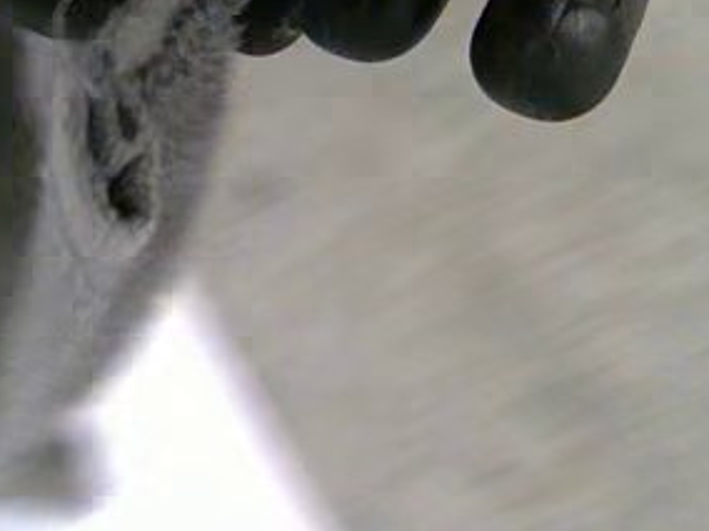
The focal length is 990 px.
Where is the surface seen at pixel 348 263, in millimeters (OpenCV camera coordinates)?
(-5, -2, 570)

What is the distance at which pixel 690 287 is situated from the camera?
52.4 centimetres

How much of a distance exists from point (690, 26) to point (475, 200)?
0.141 metres

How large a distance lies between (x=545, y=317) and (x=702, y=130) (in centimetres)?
12.5

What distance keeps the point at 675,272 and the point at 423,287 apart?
0.426ft

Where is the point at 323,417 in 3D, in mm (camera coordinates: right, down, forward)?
(-19, 86, 584)

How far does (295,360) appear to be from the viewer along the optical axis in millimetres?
584

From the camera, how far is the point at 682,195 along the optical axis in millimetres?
519

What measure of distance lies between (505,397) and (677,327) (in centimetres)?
9.6

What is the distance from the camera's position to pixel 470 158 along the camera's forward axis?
545 millimetres

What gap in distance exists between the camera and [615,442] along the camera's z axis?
0.544 meters

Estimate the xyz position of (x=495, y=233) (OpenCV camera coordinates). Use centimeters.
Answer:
(7.5, -1.9, 54.6)

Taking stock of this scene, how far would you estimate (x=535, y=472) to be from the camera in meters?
0.557

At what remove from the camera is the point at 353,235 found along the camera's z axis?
0.567 meters

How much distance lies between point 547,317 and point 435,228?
0.075m

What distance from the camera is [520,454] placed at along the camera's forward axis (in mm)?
558

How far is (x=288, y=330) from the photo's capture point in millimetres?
583

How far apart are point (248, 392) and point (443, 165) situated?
0.178 m
